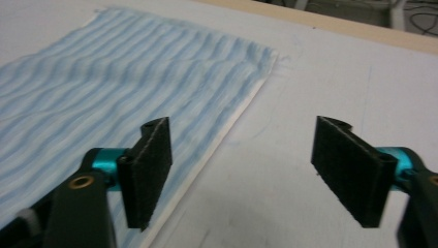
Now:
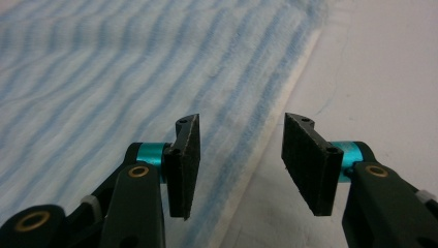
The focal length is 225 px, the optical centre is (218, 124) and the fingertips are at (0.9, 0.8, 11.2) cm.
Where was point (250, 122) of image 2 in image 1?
[203, 140]
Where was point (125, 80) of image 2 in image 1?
[120, 104]
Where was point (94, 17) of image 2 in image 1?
[105, 58]
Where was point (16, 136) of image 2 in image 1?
[34, 138]
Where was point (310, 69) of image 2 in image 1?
[252, 106]
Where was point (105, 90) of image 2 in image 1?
[105, 110]
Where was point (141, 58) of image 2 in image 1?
[134, 90]
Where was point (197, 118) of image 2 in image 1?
[166, 122]
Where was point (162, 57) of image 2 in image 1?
[149, 90]
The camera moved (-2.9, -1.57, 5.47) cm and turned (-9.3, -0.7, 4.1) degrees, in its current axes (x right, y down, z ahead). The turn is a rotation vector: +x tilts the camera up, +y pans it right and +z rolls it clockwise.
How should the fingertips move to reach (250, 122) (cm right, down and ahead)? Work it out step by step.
Same point in image 1: (203, 140)
Lens distortion: small
Corrected for the turn = (203, 140) rotated by (9.3, 0.7, -4.1) degrees = (206, 104)
Parallax in x = 206 - 250 = -44 px
Pixels from centre = 206 - 218 = -12 px
Depth = (focal length * move right - pixels from centre * move ahead) / parallax = (225 * (-2.9) - (-12) * 5.47) / (-44) = (-652.5 - (-65.64)) / (-44) = -586.86 / (-44) = 13.3 cm
Right of the camera = (x - centre x) * depth / focal length = (250 - 218) * 13.3 / 225 = 1.9 cm
Down from the camera = (y - centre y) * depth / focal length = (122 - 124) * 13.3 / 225 = -0.1 cm
From the fingertips = (right, down, depth) - fingertips = (1.9, -0.1, 13.3) - (0.9, 0.8, 11.2) = (1.0, -0.9, 2.1) cm
Between the fingers? no
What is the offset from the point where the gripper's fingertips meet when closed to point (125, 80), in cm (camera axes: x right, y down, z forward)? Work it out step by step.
Same point in image 1: (120, 104)
Lens distortion: small
Corrected for the turn = (120, 104) rotated by (9.3, 0.7, -4.1) degrees = (118, 74)
Parallax in x = 118 - 125 = -7 px, too small to triangulate
Depth ~ 15.1 cm
Right of the camera = (x - centre x) * depth / focal length = (125 - 218) * 15.1 / 225 = -6.2 cm
Down from the camera = (y - centre y) * depth / focal length = (80 - 124) * 15.1 / 225 = -3.0 cm
From the fingertips = (right, down, depth) - fingertips = (-6.2, -3.0, 15.1) - (0.9, 0.8, 11.2) = (-7.1, -3.8, 3.9) cm
Between the fingers? no
